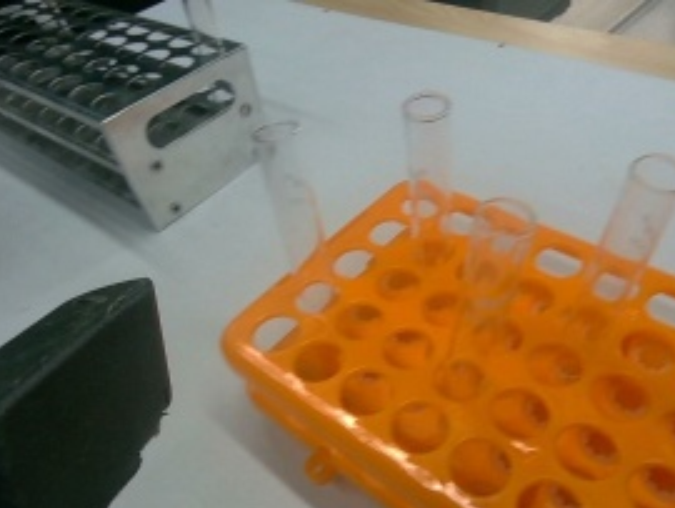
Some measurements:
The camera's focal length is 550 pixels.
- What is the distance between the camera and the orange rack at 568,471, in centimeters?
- about 15.5 cm
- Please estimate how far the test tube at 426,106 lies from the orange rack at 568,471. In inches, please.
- about 4.7 in
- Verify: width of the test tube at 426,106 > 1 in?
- no
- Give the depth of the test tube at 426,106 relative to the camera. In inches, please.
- about 6.8 in
